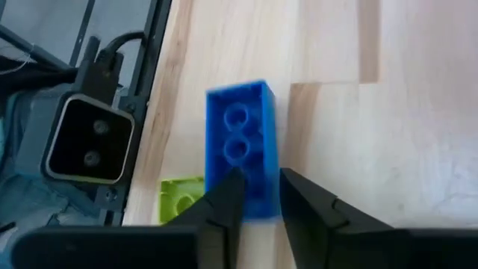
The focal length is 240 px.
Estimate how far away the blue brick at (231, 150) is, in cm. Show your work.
True size ≈ 3.3 cm
Edge pixels: (205, 151), (276, 150)
Size in pixels = √((276 − 205)² + (151 − 150)²) = 71 px
Depth = focal length × true size / size in pixels = 240 × 3.3 / 71 = 11.2 cm
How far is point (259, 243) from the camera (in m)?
0.120
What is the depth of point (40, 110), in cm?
12.0
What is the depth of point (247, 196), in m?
0.107
